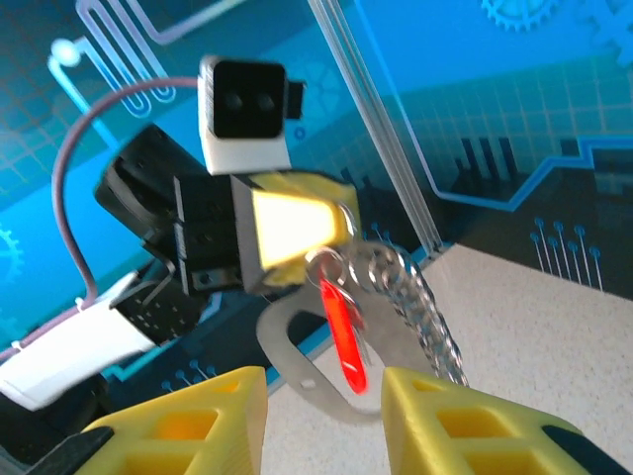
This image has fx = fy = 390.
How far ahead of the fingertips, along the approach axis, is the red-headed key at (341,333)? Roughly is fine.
2 inches in the pointing direction.
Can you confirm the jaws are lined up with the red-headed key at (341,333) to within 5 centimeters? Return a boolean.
True
